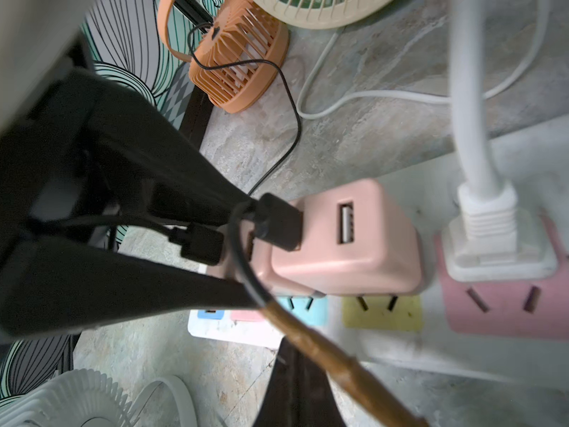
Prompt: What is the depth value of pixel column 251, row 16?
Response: Roughly 0.264 metres.

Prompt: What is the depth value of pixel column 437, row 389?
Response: Roughly 0.108 metres.

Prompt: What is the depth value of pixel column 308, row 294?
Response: Roughly 0.120 metres.

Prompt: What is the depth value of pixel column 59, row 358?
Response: Roughly 0.546 metres.

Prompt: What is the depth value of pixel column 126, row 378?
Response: Roughly 0.316 metres.

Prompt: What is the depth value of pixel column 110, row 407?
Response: Roughly 0.192 metres.

